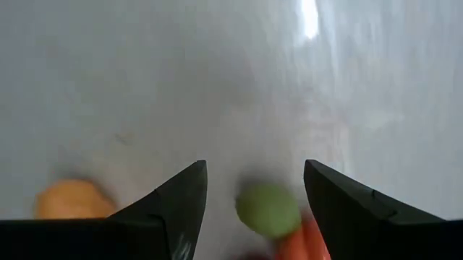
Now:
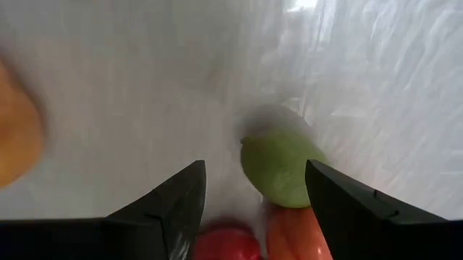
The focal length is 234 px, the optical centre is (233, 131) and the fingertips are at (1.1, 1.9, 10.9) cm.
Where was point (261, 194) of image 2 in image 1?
[260, 235]
